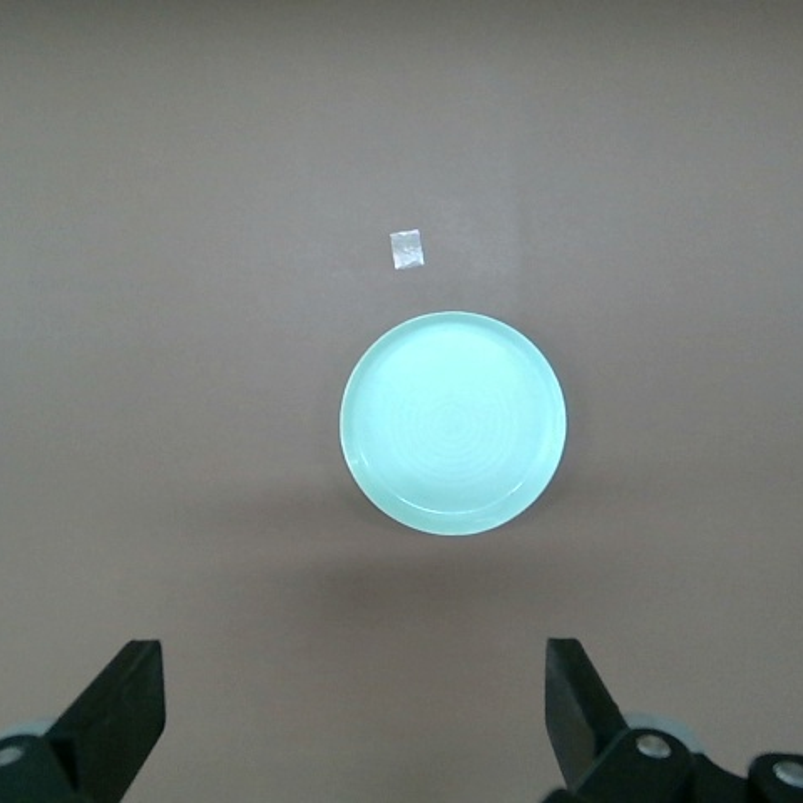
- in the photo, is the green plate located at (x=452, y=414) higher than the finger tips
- Yes.
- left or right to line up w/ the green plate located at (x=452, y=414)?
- Right, judging by the image.
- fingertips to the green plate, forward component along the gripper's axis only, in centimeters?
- 38.0 cm in the pointing direction.
